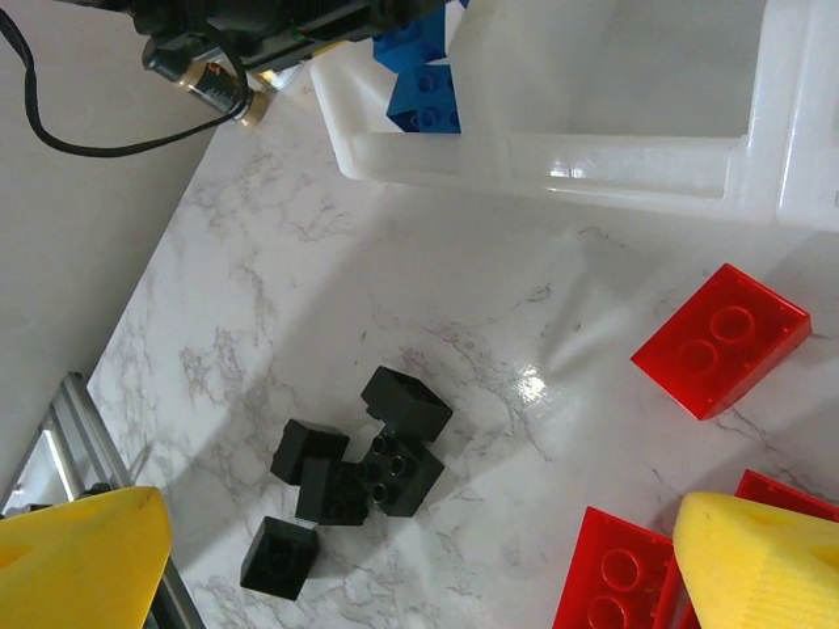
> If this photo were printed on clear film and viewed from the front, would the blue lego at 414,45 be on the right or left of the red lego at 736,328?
Left
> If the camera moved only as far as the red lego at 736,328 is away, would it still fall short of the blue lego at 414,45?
Yes
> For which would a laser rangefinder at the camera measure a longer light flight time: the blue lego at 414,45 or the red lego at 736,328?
The blue lego
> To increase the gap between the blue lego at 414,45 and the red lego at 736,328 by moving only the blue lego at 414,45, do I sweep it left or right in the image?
Left
